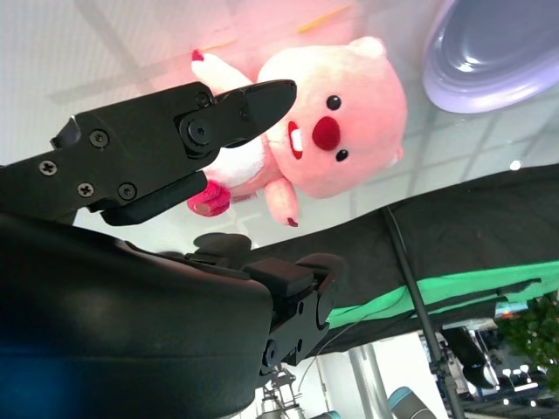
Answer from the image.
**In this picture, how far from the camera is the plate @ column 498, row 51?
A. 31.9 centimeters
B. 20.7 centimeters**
A. 31.9 centimeters

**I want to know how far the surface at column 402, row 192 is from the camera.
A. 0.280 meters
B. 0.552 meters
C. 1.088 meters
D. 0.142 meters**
B. 0.552 meters

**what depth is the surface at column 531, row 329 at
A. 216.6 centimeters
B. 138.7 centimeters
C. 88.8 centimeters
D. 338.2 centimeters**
D. 338.2 centimeters

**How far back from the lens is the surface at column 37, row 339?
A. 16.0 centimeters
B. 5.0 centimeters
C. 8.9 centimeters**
B. 5.0 centimeters

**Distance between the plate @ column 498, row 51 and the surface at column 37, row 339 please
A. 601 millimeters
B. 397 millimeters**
B. 397 millimeters

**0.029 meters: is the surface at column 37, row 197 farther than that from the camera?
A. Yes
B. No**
A. Yes

